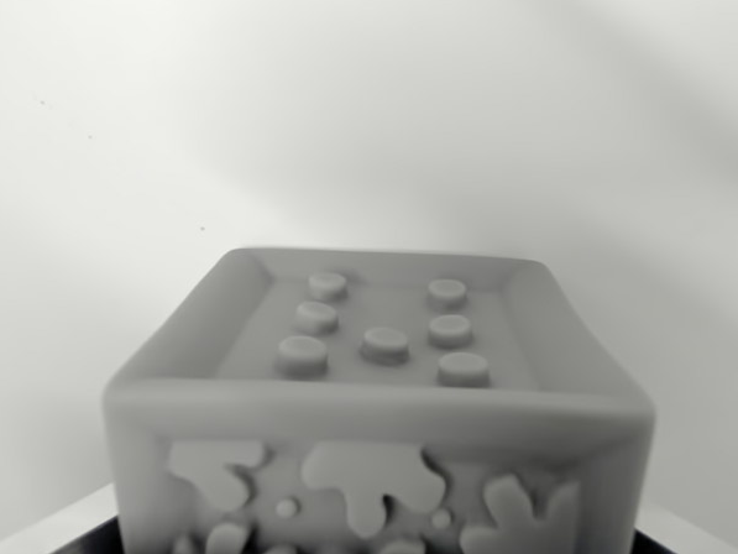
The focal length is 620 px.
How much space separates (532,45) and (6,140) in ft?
0.28

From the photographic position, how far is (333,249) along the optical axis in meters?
0.11

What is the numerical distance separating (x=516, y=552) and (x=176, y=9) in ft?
0.29

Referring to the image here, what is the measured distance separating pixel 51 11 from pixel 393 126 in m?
0.06

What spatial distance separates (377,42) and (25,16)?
54 mm

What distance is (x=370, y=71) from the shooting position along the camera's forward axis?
0.324ft

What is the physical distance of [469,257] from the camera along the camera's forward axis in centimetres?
10.6

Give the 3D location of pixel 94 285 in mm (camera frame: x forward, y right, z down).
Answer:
(109, -47, 1)

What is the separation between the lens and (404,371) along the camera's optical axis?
7.7cm

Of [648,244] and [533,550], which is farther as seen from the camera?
[648,244]

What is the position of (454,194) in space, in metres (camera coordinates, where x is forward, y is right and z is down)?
(0.104, 0.014, -0.014)

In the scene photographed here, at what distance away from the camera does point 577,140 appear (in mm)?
101

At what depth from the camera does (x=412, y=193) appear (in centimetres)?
10.4

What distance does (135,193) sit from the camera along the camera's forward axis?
105 millimetres

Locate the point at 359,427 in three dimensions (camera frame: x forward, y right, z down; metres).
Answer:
(0.067, -0.001, 0.016)

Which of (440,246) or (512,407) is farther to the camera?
(440,246)

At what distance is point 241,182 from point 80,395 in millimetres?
50

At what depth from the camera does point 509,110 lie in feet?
0.33

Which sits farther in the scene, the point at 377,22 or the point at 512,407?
the point at 377,22

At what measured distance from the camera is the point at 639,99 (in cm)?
9.9

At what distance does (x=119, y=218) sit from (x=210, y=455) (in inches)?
2.08
